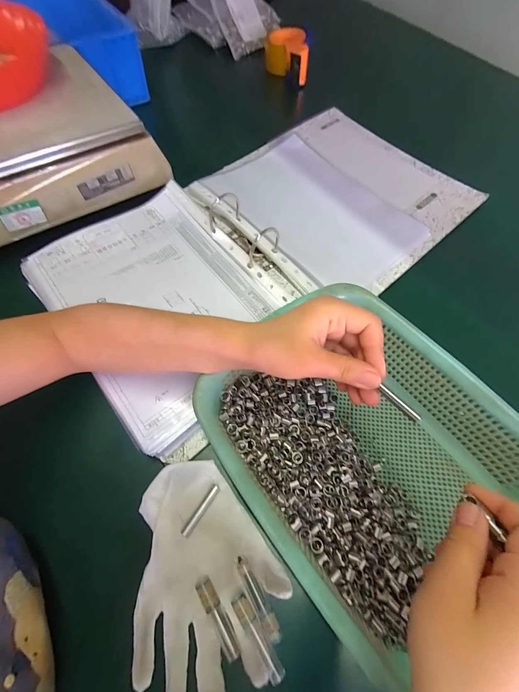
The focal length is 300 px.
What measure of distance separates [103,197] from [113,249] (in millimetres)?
82

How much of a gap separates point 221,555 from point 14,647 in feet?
0.475

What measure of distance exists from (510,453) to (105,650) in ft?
1.389

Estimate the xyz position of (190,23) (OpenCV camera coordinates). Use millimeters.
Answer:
(-154, -723, 668)

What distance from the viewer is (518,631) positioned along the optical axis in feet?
0.433

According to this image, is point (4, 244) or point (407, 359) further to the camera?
point (4, 244)

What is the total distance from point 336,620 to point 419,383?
0.720 ft

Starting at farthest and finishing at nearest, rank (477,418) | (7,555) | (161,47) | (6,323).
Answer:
(161,47) > (477,418) > (6,323) > (7,555)

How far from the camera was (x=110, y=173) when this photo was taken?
0.397 m

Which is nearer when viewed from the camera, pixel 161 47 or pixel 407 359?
pixel 407 359

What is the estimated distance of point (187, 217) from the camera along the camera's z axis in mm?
421

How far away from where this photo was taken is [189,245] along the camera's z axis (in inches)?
16.22

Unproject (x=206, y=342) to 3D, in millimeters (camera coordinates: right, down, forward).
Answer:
(-43, -3, 241)

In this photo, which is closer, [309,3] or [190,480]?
[190,480]

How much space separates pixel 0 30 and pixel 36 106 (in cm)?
9.0

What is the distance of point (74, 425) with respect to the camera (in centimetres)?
34.7

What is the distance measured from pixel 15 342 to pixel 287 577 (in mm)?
309

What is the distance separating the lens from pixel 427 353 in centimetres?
29.4

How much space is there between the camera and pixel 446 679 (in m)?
0.138

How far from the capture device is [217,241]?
0.410m

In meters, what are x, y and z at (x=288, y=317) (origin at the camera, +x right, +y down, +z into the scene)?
(0.022, -0.022, 0.231)

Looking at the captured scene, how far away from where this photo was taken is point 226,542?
0.272 metres

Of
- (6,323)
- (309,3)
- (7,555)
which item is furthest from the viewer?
(309,3)
